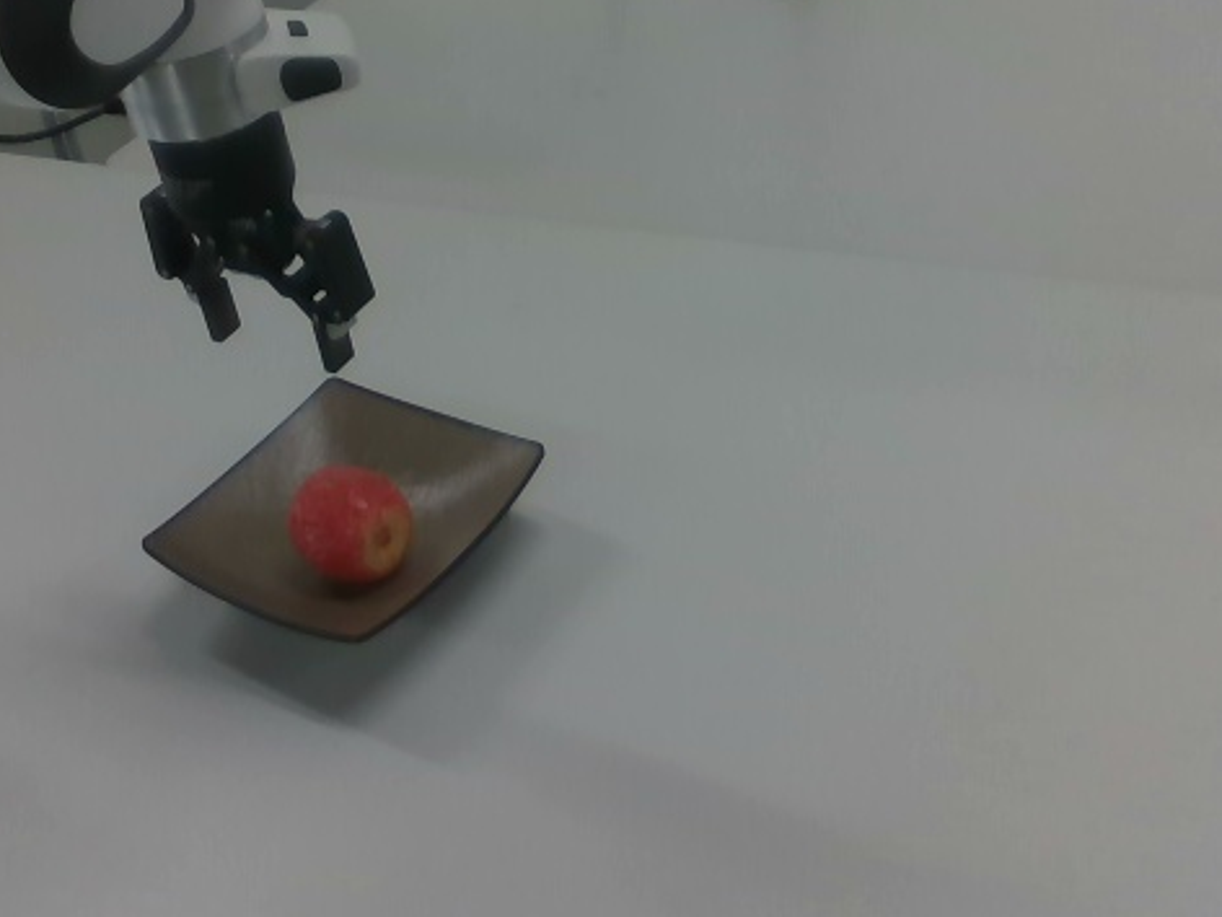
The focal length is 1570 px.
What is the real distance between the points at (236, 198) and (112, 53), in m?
0.15
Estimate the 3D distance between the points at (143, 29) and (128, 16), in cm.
1.1
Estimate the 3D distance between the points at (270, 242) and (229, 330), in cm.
11.5
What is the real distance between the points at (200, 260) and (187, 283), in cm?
3.5
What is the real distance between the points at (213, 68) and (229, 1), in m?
0.04
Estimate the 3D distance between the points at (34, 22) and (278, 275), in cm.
23.5
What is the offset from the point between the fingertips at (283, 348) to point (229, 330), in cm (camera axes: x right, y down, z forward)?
-3.7, -1.1, 2.2
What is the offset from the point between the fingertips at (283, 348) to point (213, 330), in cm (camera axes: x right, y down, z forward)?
-4.5, -1.1, 1.1
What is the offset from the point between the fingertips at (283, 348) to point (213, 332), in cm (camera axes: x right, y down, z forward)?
-4.5, -0.9, 1.3
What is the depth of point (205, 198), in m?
0.86
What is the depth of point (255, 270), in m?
0.91
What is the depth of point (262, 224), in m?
0.89
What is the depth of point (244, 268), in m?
0.92
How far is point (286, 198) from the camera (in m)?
0.88
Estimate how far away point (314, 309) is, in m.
0.90
